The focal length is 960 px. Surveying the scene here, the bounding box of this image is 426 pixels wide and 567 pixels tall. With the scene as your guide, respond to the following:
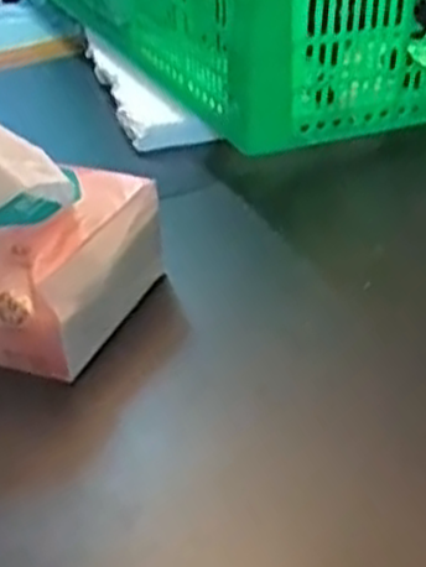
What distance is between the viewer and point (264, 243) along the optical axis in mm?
494

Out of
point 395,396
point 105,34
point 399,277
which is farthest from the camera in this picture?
point 105,34

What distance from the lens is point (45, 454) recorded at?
37.3 centimetres

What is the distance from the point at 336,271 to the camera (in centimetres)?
46.9

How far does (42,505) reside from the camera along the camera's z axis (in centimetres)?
35.2

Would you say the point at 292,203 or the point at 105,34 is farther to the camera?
the point at 105,34

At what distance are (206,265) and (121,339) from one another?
6.8cm

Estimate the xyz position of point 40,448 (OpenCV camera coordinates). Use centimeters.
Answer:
(-6.8, 6.5, 37.6)

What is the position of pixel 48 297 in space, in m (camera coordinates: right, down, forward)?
(-0.067, 0.006, 0.395)

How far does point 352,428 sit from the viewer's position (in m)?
0.371

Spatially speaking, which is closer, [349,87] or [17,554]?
[17,554]

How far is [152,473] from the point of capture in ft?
1.183

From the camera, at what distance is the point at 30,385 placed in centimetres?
40.4

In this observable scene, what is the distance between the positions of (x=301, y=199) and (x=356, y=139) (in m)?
0.064

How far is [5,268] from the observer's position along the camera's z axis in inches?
15.75

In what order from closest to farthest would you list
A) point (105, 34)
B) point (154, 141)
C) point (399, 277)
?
point (399, 277), point (154, 141), point (105, 34)

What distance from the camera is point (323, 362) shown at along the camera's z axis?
0.407 metres

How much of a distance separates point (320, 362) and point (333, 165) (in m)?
0.194

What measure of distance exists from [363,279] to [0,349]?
0.573 ft

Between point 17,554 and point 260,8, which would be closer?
point 17,554

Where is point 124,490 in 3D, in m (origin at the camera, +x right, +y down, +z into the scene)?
(-0.033, 0.078, 0.355)

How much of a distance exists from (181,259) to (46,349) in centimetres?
11.1

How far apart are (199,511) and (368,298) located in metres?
0.152
